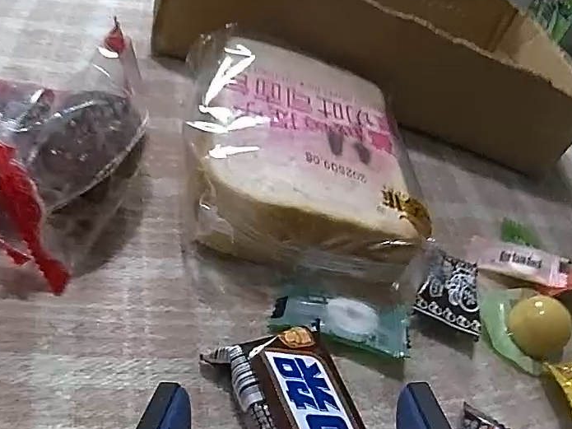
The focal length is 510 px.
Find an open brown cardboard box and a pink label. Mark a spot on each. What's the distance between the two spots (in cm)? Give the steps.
Open brown cardboard box: at (370, 46), depth ~ 22.8 cm
Pink label: at (296, 153), depth ~ 16.9 cm
Offset in the image plane ~ 7.7 cm
Depth offset = 22.8 - 16.9 = 5.9 cm
Total distance = sqrt(offset in the image plane**2 + depth offset**2) = sqrt(7.7**2 + 5.9**2) = 9.7 cm
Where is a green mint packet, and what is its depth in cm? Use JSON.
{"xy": [346, 322], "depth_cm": 16.8}
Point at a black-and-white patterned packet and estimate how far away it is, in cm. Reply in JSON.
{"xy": [448, 289], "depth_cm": 19.0}
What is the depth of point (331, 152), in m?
0.176
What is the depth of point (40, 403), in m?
0.122
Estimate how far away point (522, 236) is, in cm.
24.8
